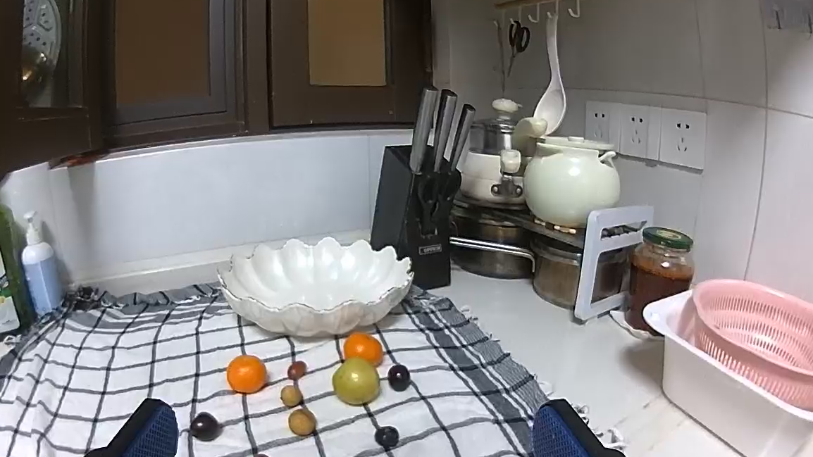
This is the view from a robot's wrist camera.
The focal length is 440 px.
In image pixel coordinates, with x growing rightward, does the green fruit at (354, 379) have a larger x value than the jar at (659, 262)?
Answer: No
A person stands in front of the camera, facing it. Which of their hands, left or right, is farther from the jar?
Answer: Right
